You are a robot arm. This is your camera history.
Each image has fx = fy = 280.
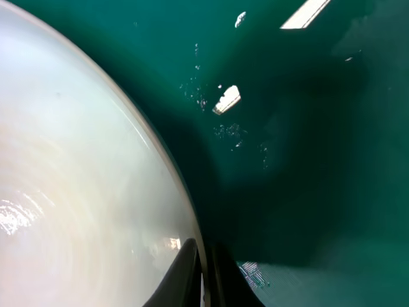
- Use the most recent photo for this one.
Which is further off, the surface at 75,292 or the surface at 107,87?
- The surface at 75,292.
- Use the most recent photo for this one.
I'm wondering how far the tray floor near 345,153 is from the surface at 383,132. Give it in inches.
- 0.4 inches.
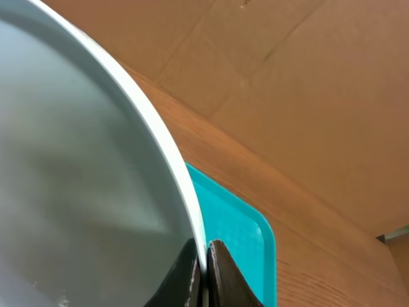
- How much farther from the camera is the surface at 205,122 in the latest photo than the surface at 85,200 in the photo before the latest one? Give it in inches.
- 20.6 inches.
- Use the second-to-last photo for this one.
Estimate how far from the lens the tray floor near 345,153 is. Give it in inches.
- 3.3 inches.
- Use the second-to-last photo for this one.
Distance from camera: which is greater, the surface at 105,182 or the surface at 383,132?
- The surface at 105,182.
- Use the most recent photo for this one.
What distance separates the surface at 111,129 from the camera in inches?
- 4.1 inches.
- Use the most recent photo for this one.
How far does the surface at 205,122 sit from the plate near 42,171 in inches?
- 20.6 inches.
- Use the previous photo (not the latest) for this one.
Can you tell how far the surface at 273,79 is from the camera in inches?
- 3.2 inches.
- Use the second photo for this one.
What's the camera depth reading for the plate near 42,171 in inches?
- 4.6 inches.
